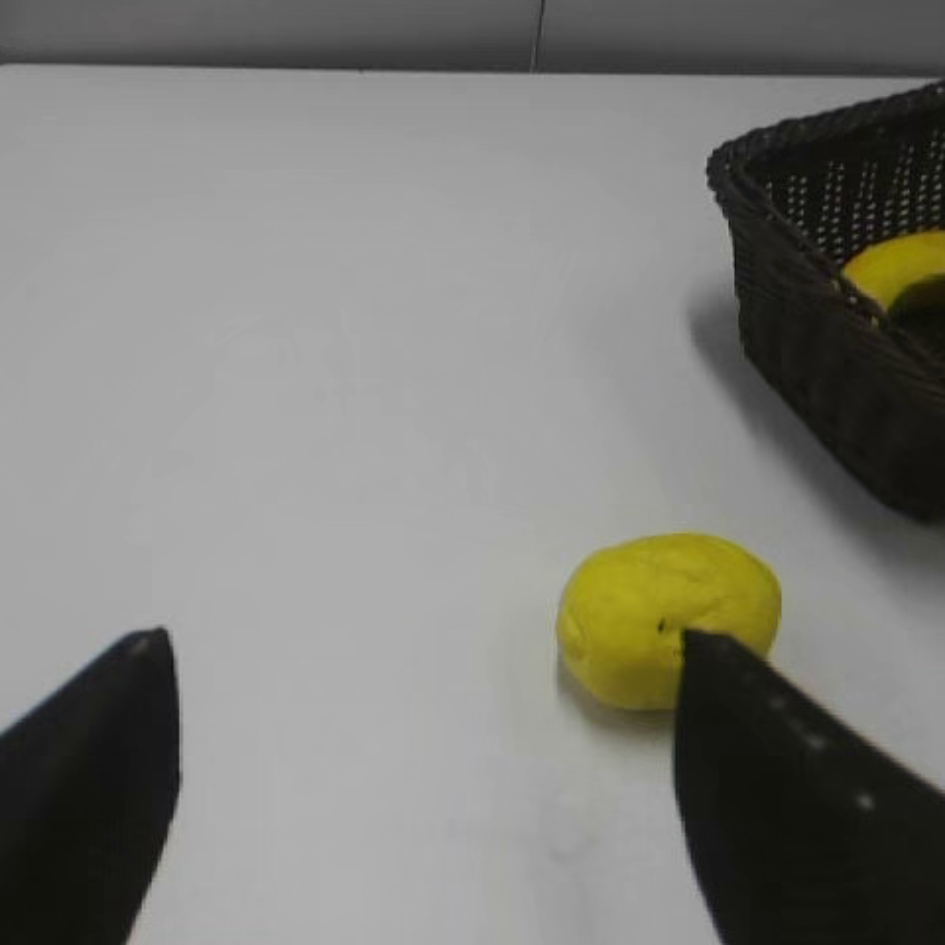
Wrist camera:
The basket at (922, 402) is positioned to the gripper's right.
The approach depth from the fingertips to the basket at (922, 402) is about 24.6 cm.
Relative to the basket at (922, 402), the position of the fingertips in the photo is lower.
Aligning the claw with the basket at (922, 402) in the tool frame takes 18.8 cm right and 4.0 cm down.
